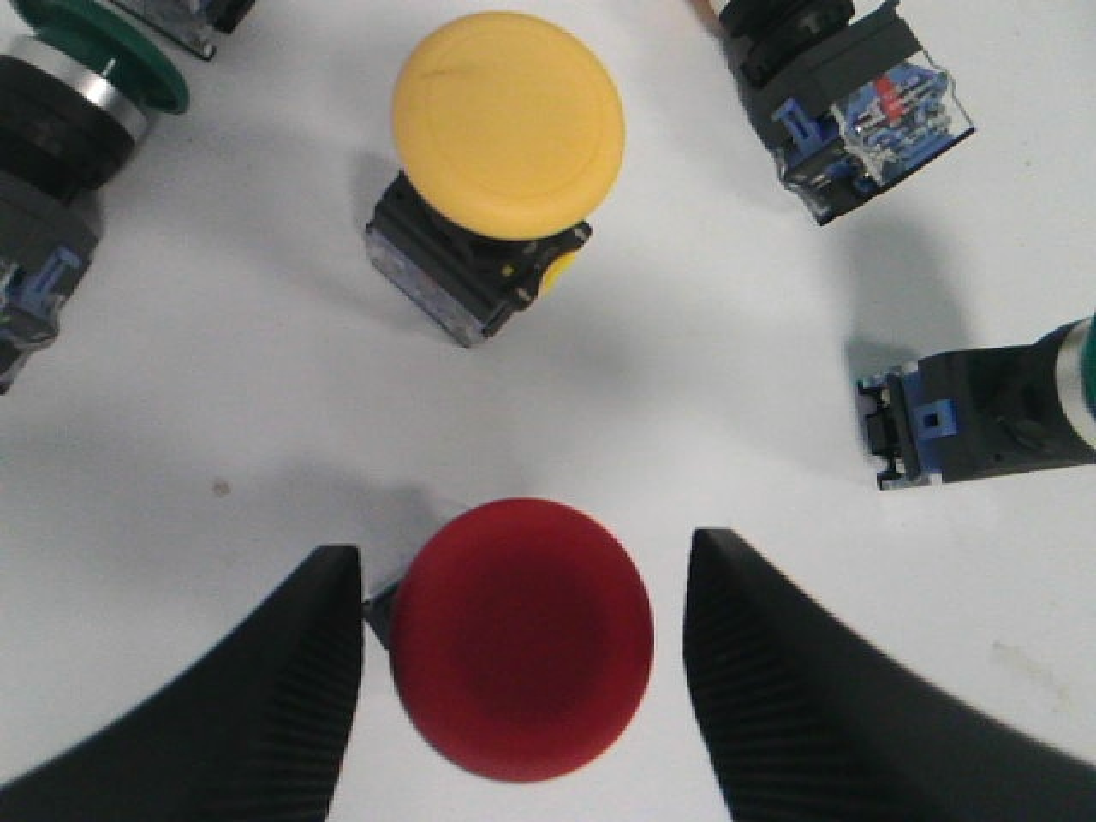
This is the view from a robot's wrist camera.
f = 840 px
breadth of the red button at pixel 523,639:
0.039 metres
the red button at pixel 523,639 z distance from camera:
0.122 metres
